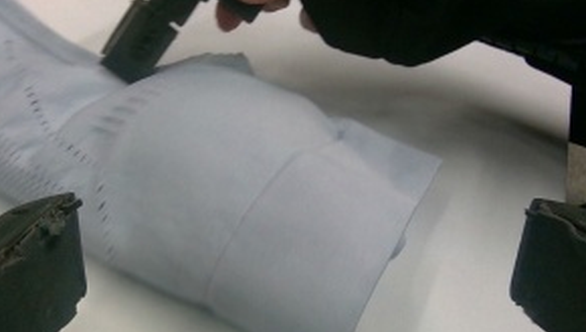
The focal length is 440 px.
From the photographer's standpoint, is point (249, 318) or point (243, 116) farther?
point (243, 116)

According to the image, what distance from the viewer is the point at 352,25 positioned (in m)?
0.270

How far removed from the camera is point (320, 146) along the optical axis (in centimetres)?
19.5

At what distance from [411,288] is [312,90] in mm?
172

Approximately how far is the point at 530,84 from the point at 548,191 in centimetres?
14.0

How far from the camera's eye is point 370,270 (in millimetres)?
167

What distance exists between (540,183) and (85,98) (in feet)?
0.920

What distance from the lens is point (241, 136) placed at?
0.621 feet

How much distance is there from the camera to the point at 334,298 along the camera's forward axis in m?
0.167

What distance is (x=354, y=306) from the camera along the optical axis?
0.165 meters

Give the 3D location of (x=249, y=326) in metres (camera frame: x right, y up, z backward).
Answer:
(-0.018, -0.065, -0.174)

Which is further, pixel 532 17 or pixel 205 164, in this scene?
pixel 532 17

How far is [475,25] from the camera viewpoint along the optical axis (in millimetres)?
272

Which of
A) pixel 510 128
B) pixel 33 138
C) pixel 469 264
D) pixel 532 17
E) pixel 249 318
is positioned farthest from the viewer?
pixel 510 128

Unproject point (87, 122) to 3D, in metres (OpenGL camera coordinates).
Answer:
(-0.094, 0.020, -0.195)

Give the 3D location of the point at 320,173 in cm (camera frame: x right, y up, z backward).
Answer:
(1.1, -0.3, -18.2)

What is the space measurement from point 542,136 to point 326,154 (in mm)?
225

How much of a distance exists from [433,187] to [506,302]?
0.080m

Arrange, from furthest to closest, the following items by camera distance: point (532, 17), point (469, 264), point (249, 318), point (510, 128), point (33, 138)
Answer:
1. point (510, 128)
2. point (532, 17)
3. point (469, 264)
4. point (33, 138)
5. point (249, 318)

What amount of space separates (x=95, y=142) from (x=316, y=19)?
0.150 m

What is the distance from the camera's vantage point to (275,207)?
0.178 metres

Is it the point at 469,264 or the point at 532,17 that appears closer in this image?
the point at 469,264

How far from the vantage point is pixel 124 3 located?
399 mm
